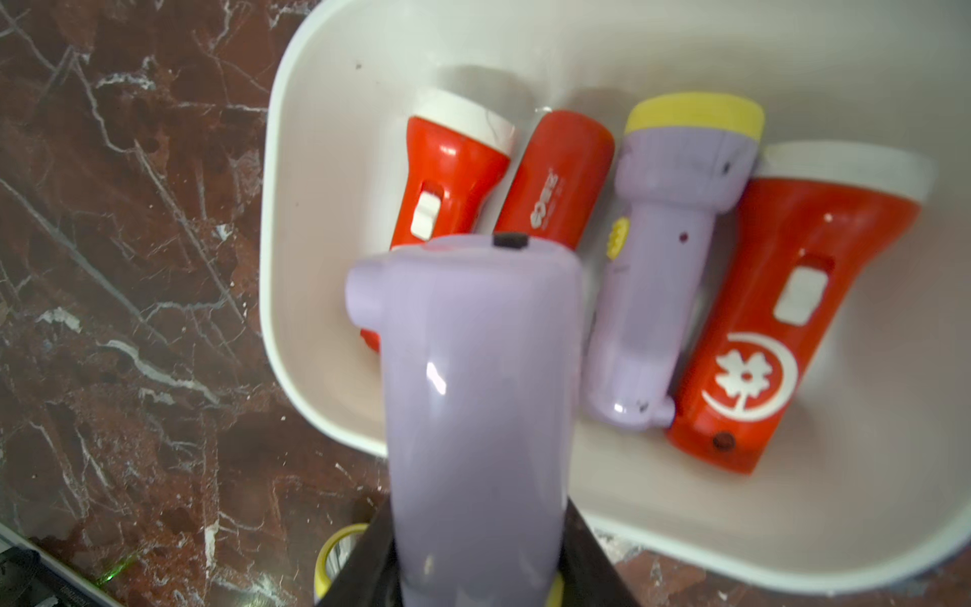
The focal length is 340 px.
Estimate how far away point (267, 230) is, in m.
0.140
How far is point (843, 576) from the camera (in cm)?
10.4
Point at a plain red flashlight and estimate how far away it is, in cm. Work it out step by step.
Position in the image: (551, 178)
Edge pixels: (519, 165), (597, 198)
Span in pixels = √((597 − 519)² + (198 − 165)²) = 85 px
Physical span ≈ 3.4 cm
Depth = focal length × physical span ÷ span in pixels = 340 × 3.4 ÷ 85 = 13.6 cm
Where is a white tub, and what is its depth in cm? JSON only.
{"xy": [294, 174], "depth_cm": 14.3}
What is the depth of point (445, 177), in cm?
14.2
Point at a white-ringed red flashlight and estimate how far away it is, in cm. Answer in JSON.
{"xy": [450, 174], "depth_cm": 14.0}
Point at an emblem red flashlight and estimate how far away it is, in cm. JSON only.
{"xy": [777, 327], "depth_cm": 12.3}
